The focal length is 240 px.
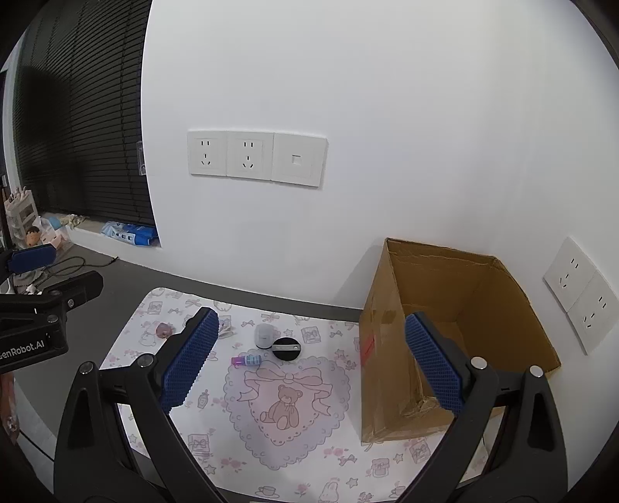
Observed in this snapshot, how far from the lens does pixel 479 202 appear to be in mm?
375

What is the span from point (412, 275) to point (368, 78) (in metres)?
0.372

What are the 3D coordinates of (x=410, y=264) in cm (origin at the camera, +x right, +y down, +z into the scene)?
(19.5, 3.8, 43.6)

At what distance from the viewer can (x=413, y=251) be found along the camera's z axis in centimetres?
42.0

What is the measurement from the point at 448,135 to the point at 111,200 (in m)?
0.852

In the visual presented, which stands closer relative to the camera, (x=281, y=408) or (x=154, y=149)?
(x=281, y=408)

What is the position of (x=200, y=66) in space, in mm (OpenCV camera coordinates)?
(-189, -307, 294)

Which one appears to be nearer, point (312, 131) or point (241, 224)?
point (312, 131)

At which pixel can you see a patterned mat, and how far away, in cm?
(293, 433), 30.3 cm

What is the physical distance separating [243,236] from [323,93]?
0.314m

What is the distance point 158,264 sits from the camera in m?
0.565

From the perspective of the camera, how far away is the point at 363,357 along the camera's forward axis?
1.396 feet

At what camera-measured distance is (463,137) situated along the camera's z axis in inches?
12.44

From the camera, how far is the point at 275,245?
0.483 m

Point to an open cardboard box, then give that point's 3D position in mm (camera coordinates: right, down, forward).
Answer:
(457, 321), at (372, 195, 503)

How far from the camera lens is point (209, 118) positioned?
13.78 inches

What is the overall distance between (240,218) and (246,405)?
13.89 inches

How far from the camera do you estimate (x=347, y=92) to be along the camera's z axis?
1.015ft

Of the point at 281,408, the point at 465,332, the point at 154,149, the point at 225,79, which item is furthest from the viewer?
the point at 465,332
